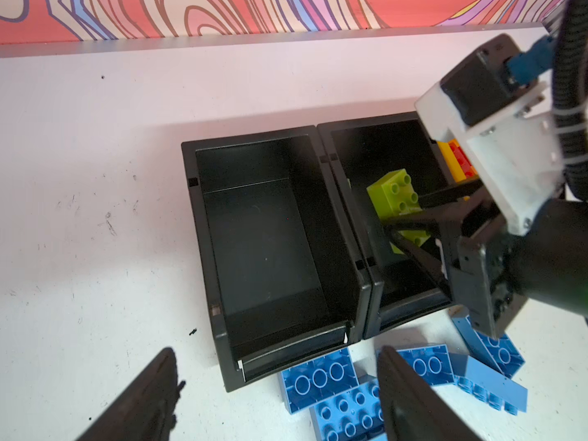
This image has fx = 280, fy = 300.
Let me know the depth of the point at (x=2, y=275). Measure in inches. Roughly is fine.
roughly 9 inches
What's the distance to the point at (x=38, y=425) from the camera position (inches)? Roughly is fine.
roughly 8 inches
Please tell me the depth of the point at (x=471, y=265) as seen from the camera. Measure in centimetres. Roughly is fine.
roughly 17 centimetres
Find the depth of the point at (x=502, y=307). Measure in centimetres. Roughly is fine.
roughly 17 centimetres
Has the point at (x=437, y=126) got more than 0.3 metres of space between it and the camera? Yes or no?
no
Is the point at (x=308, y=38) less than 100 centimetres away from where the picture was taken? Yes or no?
yes
